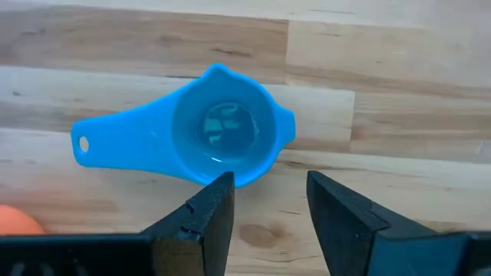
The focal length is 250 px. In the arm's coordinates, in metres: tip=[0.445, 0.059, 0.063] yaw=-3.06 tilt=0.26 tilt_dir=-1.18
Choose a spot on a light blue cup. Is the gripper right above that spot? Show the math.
Light blue cup: pixel (213, 129)
Spot straight below the gripper: (273, 164)
Gap right in the picture ≈ -0.040 m
Gap up in the picture ≈ 0.018 m
Picture right, in the arm's axes = (cos(yaw), sin(yaw)) = (cos(-3.06), sin(-3.06)) = (-0.997, -0.082)
Picture up, in the arm's axes = (-sin(yaw), cos(yaw)) = (0.082, -0.997)
Move = gap right × picture right + gap up × picture up = -0.040 × (-0.997, -0.082) + 0.018 × (0.082, -0.997) = (0.041, -0.015) m
New position = tip + move = (0.445, 0.059) + (0.041, -0.015) = (0.486, 0.044) m
Distance to move = √(0.041² + (-0.015)²) = 0.044 m
Lined up (within 0.02 m)? 0.044 ≥ 0.02, so no
